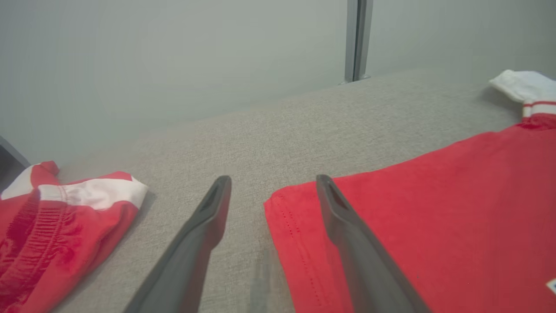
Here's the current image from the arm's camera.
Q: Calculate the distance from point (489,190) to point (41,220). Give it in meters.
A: Close to 0.334 meters.
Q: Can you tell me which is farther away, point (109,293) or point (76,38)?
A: Point (76,38) is further away.
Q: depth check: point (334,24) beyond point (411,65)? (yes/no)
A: no
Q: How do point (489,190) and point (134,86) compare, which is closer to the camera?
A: That's point (489,190).
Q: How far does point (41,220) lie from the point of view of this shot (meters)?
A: 0.155 meters or so.
